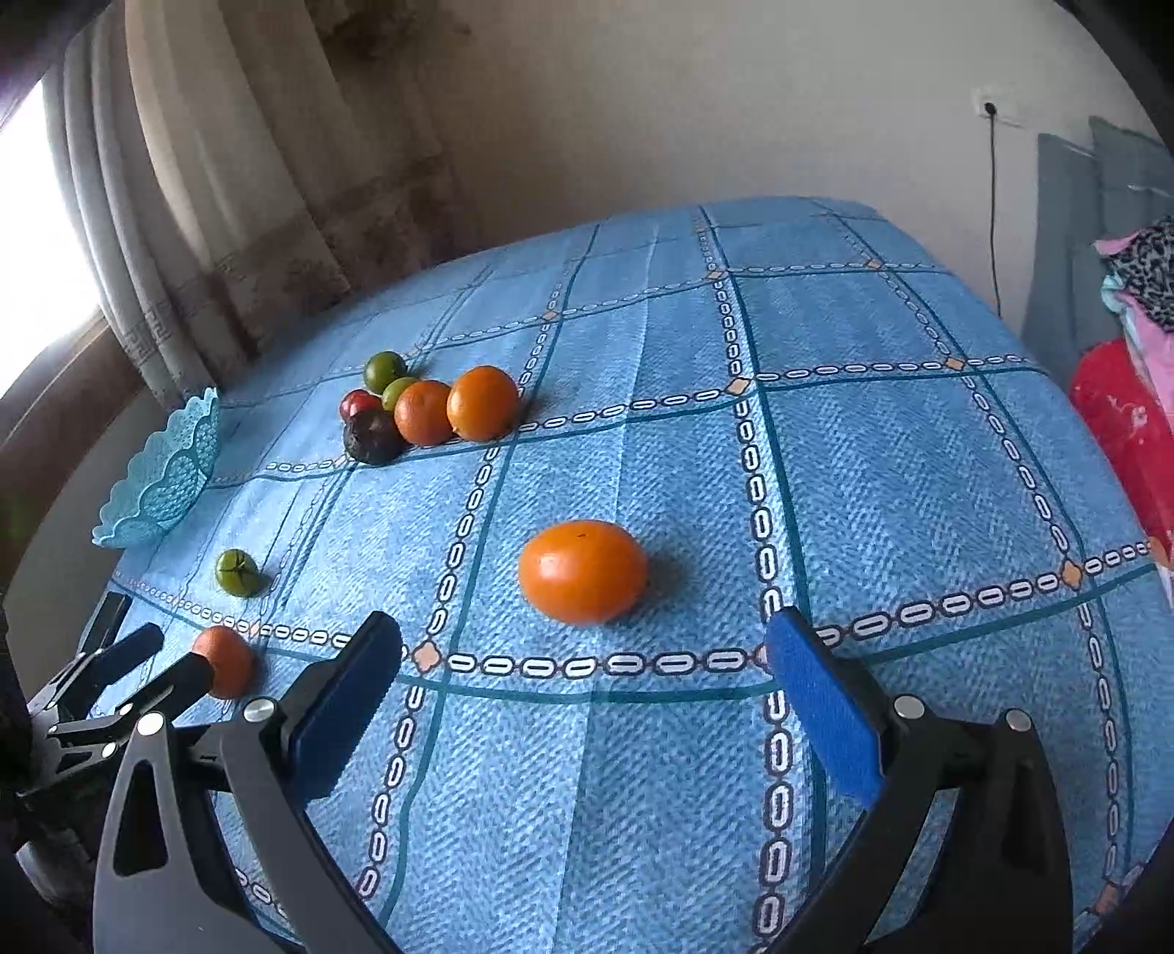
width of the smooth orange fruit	1.7 in
